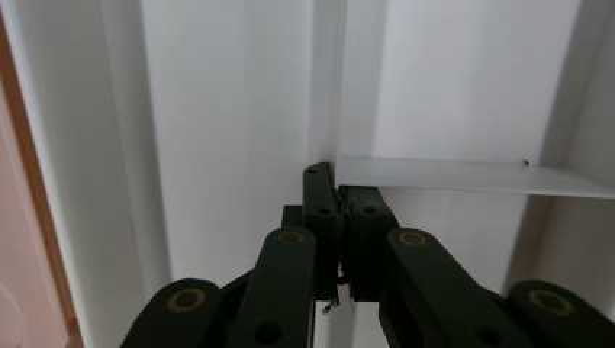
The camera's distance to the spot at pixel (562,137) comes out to 12.8 cm.
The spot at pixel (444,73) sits 12.0 cm from the camera.
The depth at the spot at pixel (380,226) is 7.9 cm.
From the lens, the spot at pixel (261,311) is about 5.2 cm away.
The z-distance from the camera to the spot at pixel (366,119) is 12.7 cm.
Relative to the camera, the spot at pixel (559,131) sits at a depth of 12.8 cm.
